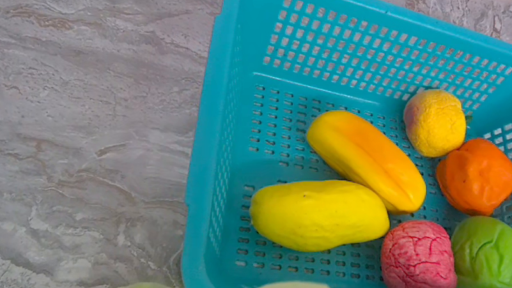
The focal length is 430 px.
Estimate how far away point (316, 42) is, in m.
0.415
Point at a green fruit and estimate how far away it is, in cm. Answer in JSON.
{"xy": [491, 248], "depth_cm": 38.9}
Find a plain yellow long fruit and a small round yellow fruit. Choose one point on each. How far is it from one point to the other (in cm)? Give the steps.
Plain yellow long fruit: pixel (359, 152), depth: about 39.7 cm
Small round yellow fruit: pixel (436, 126), depth: about 43.0 cm
Difference across the image: about 8.3 cm
Depth difference = 43.0 - 39.7 = 3.3 cm
Distance = sqrt(difference across the image^2 + depth difference^2) = sqrt(8.3^2 + 3.3^2) = 8.9 cm
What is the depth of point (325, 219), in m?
0.356
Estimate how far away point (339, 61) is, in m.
0.435
